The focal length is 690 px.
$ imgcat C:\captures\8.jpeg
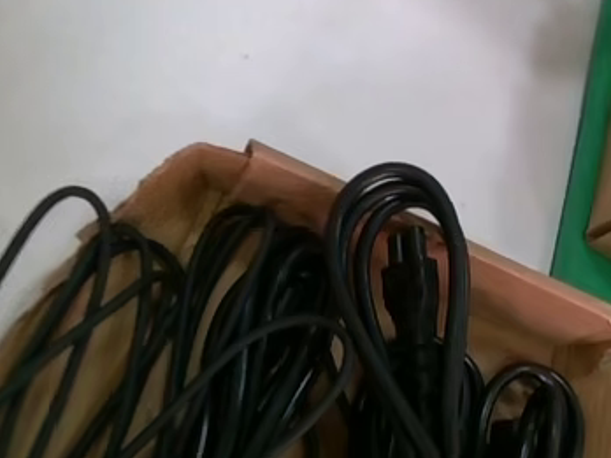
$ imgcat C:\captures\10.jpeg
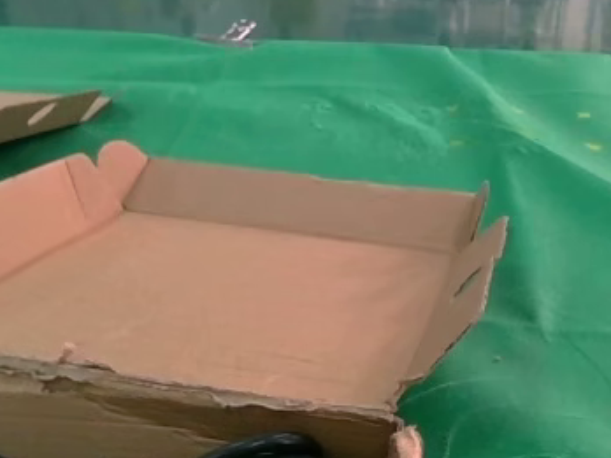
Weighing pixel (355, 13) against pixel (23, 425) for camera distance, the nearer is pixel (23, 425).
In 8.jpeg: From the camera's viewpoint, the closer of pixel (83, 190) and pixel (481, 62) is pixel (83, 190).
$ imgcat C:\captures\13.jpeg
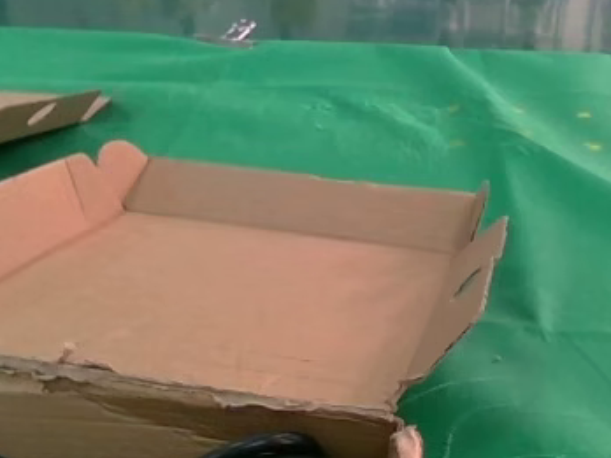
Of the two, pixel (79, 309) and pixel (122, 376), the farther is pixel (79, 309).
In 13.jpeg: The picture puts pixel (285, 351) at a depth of 32 cm.
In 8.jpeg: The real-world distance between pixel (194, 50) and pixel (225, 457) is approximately 20 cm.
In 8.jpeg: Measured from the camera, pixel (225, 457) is 24 cm away.
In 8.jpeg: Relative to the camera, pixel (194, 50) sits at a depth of 34 cm.
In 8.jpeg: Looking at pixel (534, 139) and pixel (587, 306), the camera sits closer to pixel (587, 306).
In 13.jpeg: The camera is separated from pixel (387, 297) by 36 cm.
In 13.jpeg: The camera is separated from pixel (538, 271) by 38 cm.
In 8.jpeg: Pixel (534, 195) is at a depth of 37 cm.
